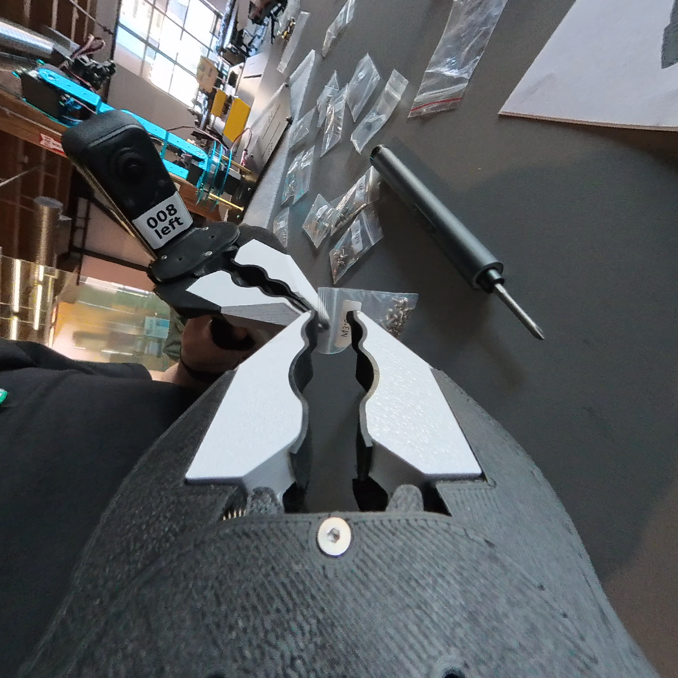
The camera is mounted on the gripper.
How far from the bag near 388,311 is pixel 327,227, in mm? Straight line: 168 mm.
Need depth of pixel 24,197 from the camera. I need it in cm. 483.5 cm or so.
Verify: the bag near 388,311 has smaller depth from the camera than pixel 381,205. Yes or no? yes
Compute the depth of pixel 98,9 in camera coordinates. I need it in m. Roughly 4.923 m.
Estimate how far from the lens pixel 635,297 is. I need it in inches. Maybe 4.0 in.
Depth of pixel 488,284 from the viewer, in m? The depth is 0.133 m.
